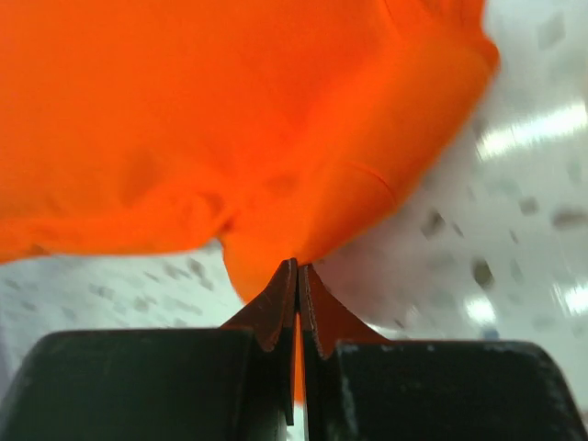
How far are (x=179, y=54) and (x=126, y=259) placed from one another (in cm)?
27.8

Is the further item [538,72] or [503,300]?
[503,300]

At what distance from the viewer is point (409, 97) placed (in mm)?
238

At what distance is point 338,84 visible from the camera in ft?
0.889

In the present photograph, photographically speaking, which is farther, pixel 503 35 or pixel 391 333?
pixel 391 333

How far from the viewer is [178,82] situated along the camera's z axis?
11.82 inches

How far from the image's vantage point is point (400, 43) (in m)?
0.246

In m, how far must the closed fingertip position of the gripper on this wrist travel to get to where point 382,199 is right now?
0.122

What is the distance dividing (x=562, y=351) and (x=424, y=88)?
0.195 m

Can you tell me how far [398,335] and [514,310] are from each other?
8.6 centimetres

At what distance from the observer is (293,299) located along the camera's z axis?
104 millimetres

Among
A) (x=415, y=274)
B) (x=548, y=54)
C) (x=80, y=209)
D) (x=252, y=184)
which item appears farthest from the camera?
(x=80, y=209)

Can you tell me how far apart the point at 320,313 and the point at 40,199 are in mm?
386

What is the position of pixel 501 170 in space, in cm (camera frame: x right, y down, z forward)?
(13.5, -3.8, 24.3)

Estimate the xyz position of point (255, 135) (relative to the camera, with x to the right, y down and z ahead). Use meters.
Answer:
(-0.038, -0.076, 0.302)

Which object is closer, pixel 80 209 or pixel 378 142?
pixel 378 142

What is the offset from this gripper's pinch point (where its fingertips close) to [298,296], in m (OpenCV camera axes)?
(0.000, 0.003, -0.041)

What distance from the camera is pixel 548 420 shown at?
0.095 ft

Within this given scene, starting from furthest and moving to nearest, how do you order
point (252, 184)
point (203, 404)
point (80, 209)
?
1. point (80, 209)
2. point (252, 184)
3. point (203, 404)

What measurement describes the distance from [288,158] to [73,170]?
0.702ft

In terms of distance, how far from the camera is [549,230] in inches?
9.12

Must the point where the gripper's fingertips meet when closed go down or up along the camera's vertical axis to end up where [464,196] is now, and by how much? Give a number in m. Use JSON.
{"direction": "up", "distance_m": 0.039}

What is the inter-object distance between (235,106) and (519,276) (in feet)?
0.813

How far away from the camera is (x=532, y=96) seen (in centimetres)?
23.0

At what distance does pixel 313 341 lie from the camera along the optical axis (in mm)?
72

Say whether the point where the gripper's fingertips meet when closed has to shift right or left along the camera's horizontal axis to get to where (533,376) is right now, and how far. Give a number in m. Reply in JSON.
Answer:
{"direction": "right", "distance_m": 0.022}

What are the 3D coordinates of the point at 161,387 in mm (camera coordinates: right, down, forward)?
(-12, 14, 31)
